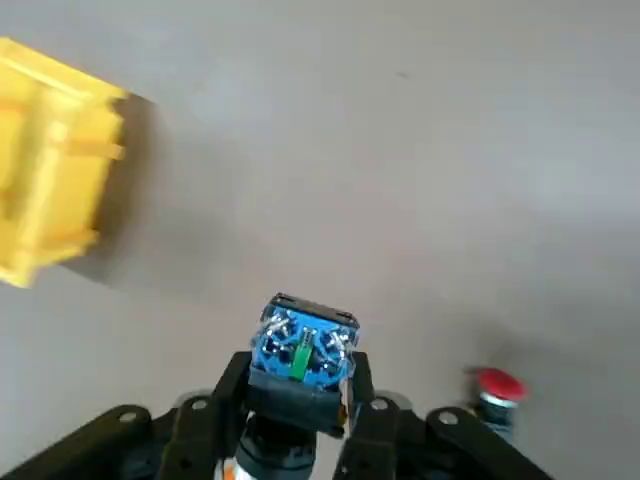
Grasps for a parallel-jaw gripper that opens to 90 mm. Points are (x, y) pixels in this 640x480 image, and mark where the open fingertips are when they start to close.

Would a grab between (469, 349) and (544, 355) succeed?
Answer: No

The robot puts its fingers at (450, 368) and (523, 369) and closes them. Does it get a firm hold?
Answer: No

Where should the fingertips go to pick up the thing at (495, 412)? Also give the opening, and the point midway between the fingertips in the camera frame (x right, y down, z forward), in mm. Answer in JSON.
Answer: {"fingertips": [[471, 398], [528, 396]], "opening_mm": 51, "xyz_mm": [165, 141, 357]}

